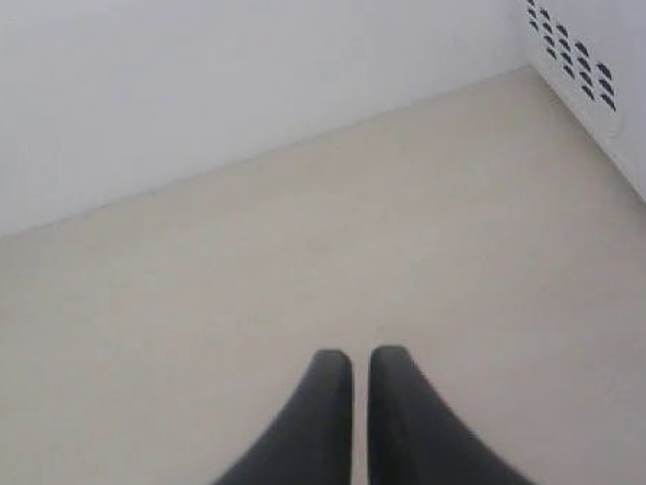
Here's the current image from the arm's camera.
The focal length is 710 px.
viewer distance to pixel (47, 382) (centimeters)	48.7
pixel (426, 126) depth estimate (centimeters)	61.0
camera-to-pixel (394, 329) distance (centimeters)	41.0
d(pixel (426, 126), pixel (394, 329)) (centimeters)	25.5
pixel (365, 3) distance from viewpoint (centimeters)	58.5
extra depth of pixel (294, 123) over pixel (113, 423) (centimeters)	21.6
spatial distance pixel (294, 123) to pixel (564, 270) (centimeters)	31.7
